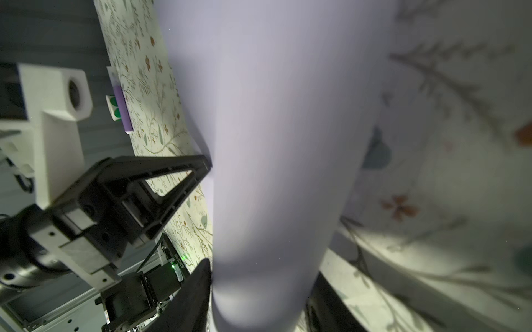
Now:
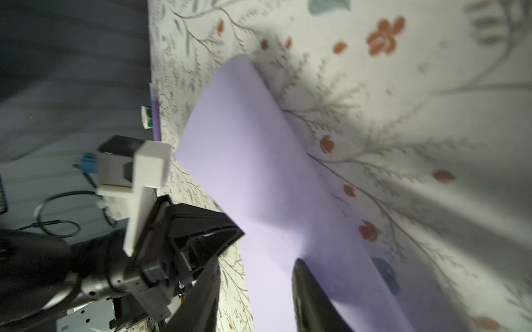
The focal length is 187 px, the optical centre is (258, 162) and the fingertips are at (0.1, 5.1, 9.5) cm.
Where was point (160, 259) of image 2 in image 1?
[80, 201]
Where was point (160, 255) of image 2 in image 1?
[81, 196]
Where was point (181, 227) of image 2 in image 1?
[117, 170]
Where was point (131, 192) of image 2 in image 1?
[27, 120]
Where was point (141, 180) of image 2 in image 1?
[36, 103]
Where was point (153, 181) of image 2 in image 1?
[56, 103]
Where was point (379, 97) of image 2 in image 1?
out of view
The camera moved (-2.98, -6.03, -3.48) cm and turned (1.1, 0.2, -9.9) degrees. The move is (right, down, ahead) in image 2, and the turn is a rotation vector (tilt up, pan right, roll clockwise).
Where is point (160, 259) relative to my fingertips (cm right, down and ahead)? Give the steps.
Match in image 1: (80, 201)
Lens distortion: small
Without the rotation = (80, 201) rotated by (-1.1, -0.2, 9.9) degrees = (74, 173)
Disparity in x = 74 − 160 = -86 px
Pixels from centre = 74 − 258 = -184 px
Depth = (focal length × move right − pixels from centre × move ahead) ÷ disparity = (187 × (-2.98) − (-184) × (-3.48)) ÷ (-86) = (-557.26 − 640.32) ÷ (-86) = -1197.58 ÷ (-86) = 13.9 cm
Right of the camera ≈ -7.2 cm
Down from the camera ≈ 6.8 cm
Offset = (right, down, depth) − fingertips = (-7.2, 6.8, 13.9) − (0.1, 5.1, 9.5) = (-7.3, 1.7, 4.4) cm
Would closing now pinch that exact spot? no
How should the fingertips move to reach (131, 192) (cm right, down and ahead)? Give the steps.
Match in image 1: (27, 120)
Lens distortion: small
Without the rotation = (27, 120) rotated by (-1.1, -0.2, 9.9) degrees = (37, 85)
Disparity in y = 85 − 192 = -107 px
Pixels from centre = 85 − 162 = -77 px
Depth = (focal length × move down − pixels from centre × move ahead) ÷ disparity = (187 × (-6.03) − (-77) × (-3.48)) ÷ (-107) = (-1127.61 − 267.96) ÷ (-107) = -1395.57 ÷ (-107) = 13.0 cm
Right of the camera ≈ -8.8 cm
Down from the camera ≈ 1.9 cm
Offset = (right, down, depth) − fingertips = (-8.8, 1.9, 13.0) − (0.1, 5.1, 9.5) = (-8.9, -3.2, 3.5) cm
Would closing now pinch that exact spot? no
